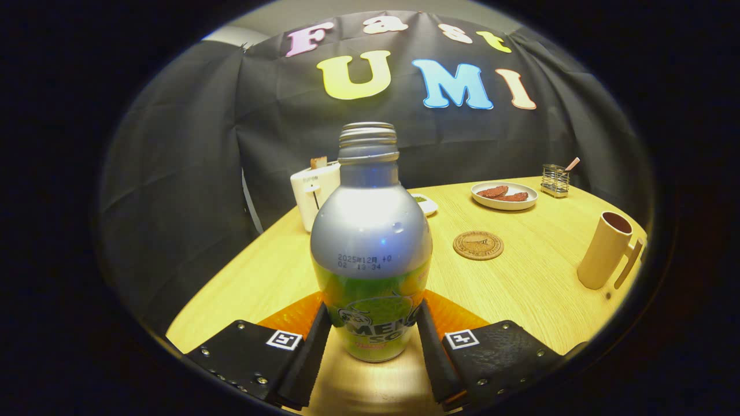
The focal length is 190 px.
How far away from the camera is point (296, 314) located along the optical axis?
9.7 cm

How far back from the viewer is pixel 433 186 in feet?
2.259

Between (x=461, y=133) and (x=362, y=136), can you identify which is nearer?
(x=362, y=136)

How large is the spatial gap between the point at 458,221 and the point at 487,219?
0.234 ft

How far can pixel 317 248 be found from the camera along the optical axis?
3.37 inches

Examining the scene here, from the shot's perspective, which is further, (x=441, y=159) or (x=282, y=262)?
(x=441, y=159)

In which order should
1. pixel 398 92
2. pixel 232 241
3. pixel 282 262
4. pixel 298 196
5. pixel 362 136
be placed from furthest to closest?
1. pixel 232 241
2. pixel 398 92
3. pixel 298 196
4. pixel 282 262
5. pixel 362 136

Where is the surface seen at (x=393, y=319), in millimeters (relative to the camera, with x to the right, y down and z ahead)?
(10, 68, 93)

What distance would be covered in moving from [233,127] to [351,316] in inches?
40.41

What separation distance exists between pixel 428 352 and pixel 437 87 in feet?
2.923

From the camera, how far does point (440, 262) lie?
286 millimetres

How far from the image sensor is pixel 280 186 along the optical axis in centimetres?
76.6

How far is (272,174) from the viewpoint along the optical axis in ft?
2.444

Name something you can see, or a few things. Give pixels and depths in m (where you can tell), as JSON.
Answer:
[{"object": "round brown coaster", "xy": [478, 245], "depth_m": 0.300}, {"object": "silver bottle", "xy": [370, 230], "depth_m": 0.077}, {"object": "tall beige cup", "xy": [605, 249]}, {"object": "white toaster-like box", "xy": [313, 194], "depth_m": 0.401}, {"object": "small dish", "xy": [426, 204], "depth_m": 0.509}, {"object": "wooden table", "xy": [520, 295], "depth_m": 0.173}]

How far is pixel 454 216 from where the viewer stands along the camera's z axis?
17.24 inches

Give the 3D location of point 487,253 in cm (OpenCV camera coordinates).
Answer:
(18.5, 7.2, 27.2)

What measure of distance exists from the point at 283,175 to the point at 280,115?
319 millimetres

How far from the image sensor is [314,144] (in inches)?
27.32
